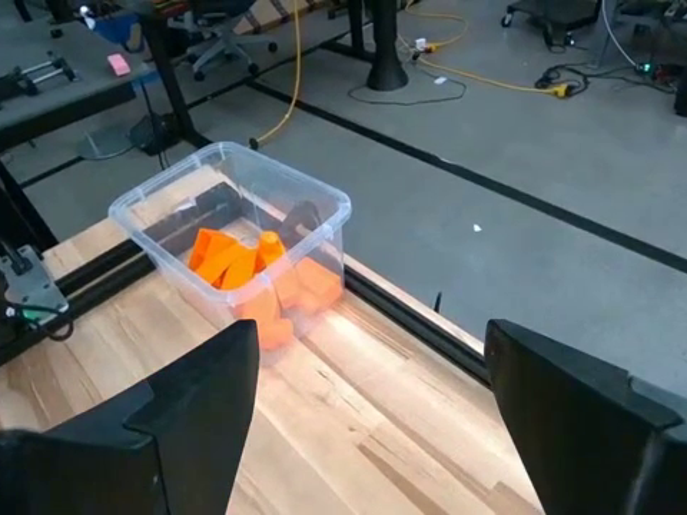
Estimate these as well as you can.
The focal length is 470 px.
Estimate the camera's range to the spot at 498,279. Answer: 1.792 m
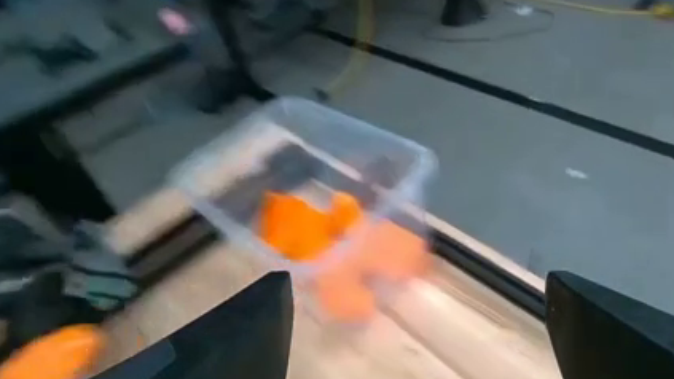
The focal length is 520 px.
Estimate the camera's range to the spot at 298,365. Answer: 0.543 m
